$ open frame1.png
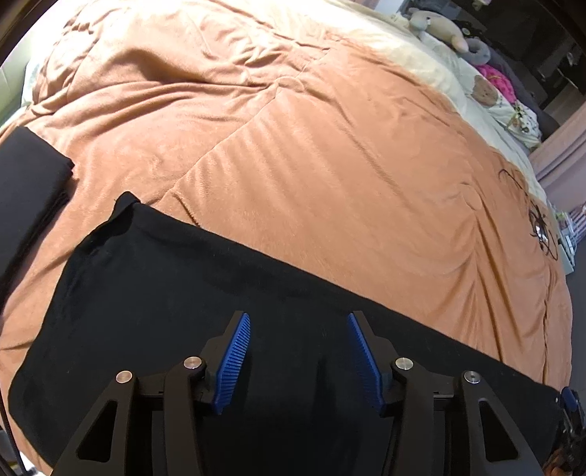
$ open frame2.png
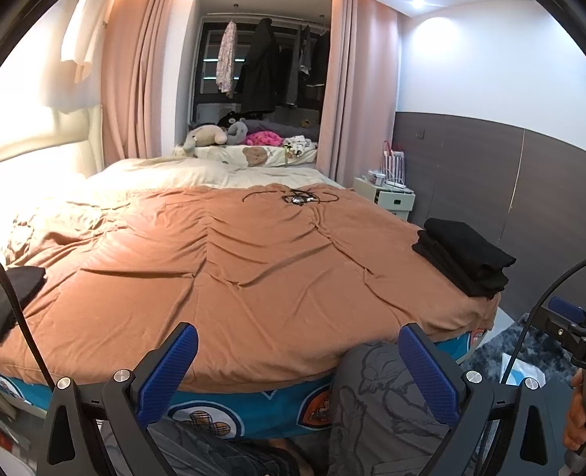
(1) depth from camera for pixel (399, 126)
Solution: approximately 75.8 in
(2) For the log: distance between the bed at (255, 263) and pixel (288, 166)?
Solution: approximately 60.0 in
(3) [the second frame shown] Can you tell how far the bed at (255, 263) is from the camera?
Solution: approximately 23.7 in
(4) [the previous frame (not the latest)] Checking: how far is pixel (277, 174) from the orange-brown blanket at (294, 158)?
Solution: approximately 1.5 in
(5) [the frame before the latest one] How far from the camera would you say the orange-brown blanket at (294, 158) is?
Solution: approximately 11.0 in
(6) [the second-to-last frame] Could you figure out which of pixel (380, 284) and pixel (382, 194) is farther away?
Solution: pixel (382, 194)
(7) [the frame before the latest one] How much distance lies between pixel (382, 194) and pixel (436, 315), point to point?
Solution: approximately 6.3 in
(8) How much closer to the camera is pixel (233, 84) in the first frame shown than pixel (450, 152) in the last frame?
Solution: 46.1 in
